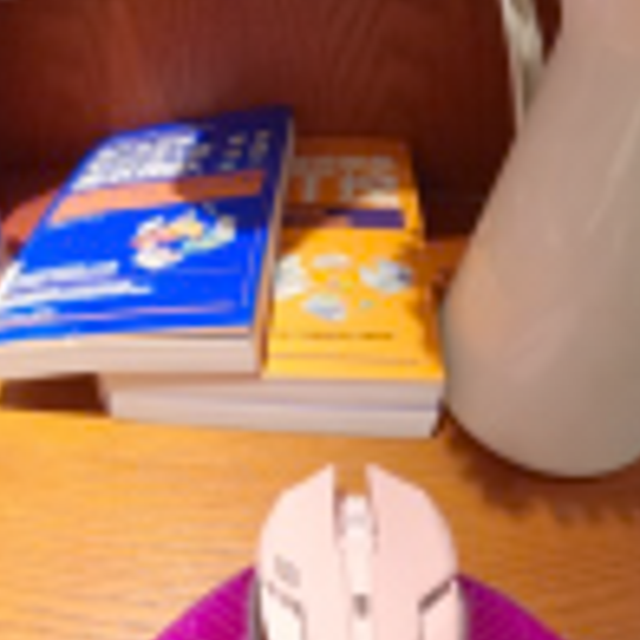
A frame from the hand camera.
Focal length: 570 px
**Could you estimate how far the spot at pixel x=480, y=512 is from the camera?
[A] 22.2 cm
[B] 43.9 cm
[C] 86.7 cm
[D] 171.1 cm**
[A] 22.2 cm

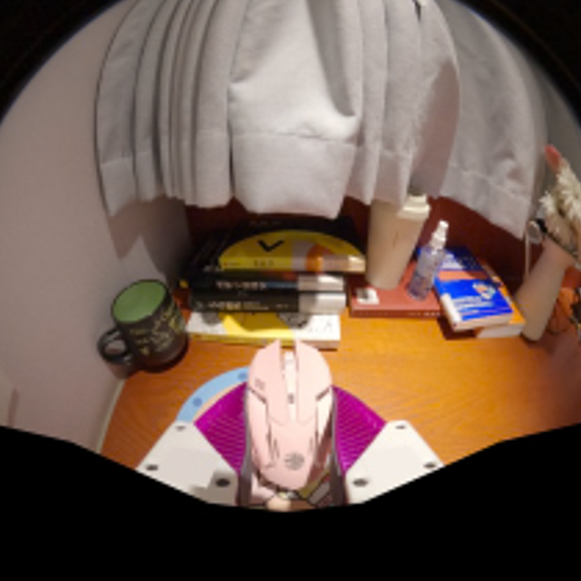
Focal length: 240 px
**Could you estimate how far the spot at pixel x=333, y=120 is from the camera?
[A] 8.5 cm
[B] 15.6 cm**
[B] 15.6 cm

